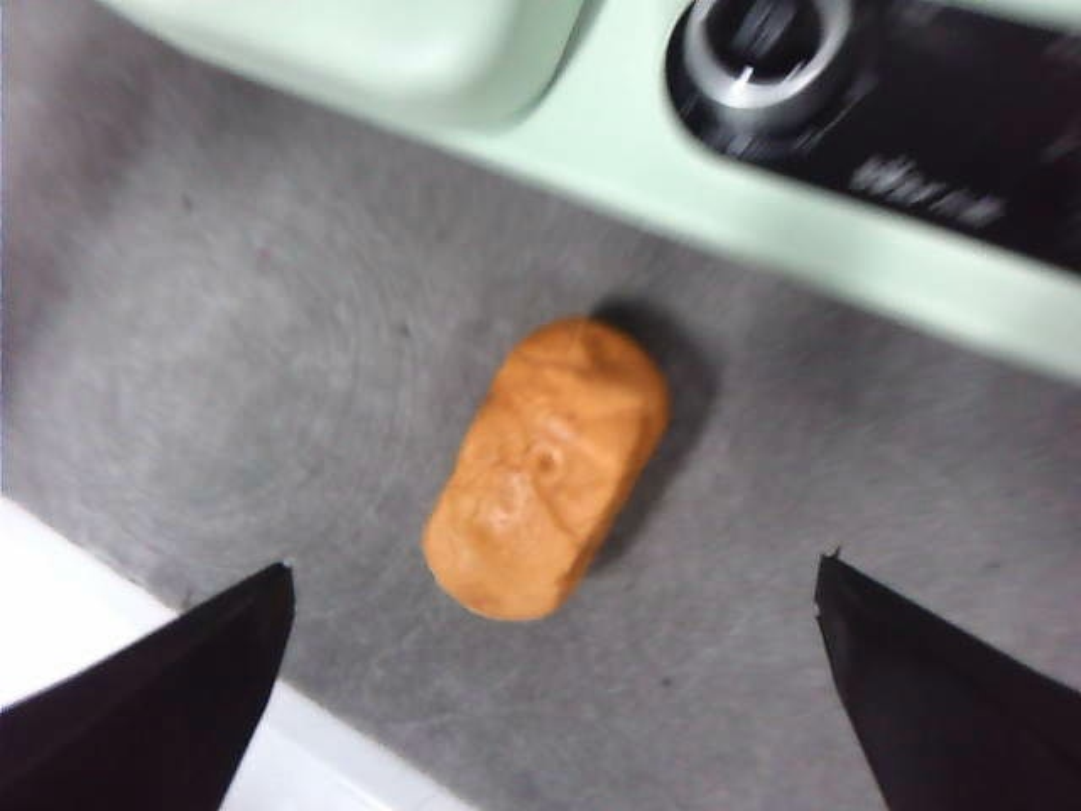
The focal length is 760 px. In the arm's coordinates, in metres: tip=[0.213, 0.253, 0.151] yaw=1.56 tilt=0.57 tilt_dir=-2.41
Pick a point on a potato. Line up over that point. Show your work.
Potato: at (544, 467)
Spot straight below the gripper: (712, 513)
Offset right in the image ≈ -0.035 m
Offset up in the image ≈ 0.016 m
Image right, in the arm's axes = (cos(yaw), sin(yaw)) = (cos(1.56), sin(1.56)) = (0.011, 1.000)
Image up, in the arm's axes = (-sin(yaw), cos(yaw)) = (-1.000, 0.011)
Move = offset right · image right + offset up · image up = -0.035 · (0.011, 1.000) + 0.016 · (-1.000, 0.011) = (-0.016, -0.035) m
Goal = tip + move = (0.213, 0.253) + (-0.016, -0.035) = (0.197, 0.218) m
Length of the move = √((-0.016)² + (-0.035)²) = 0.038 m
Lined up before the move (within 0.02 m)? 0.038 ≥ 0.02, so no
